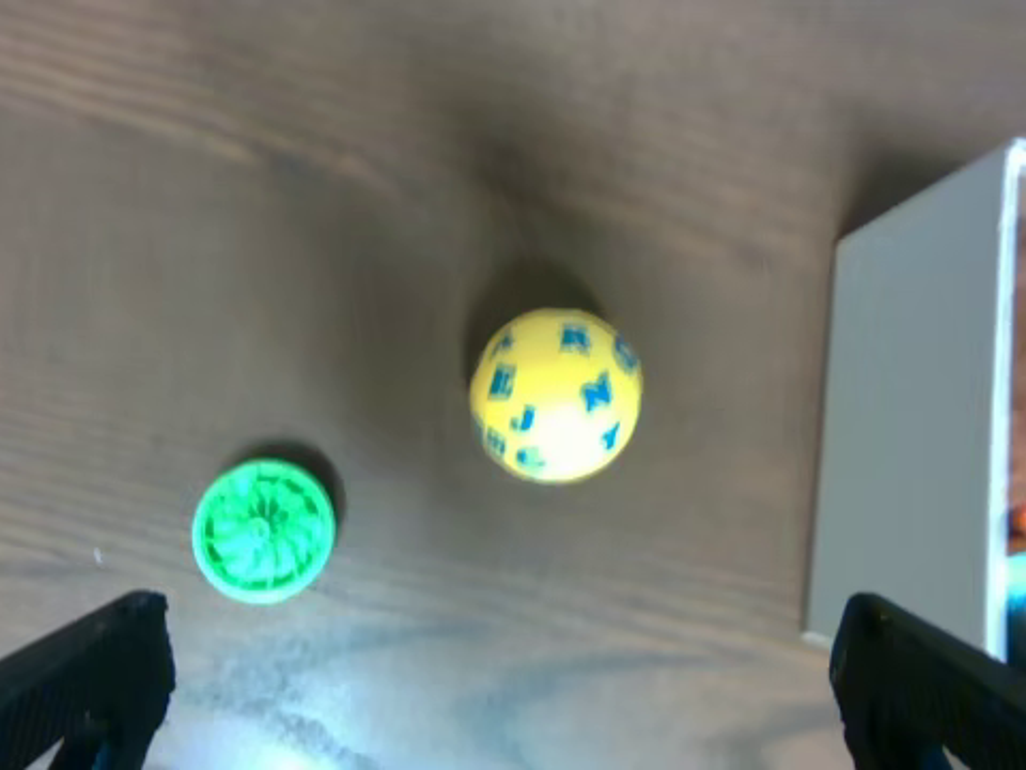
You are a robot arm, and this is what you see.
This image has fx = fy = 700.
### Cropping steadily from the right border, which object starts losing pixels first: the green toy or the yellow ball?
the yellow ball

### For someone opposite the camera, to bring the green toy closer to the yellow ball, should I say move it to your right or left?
left

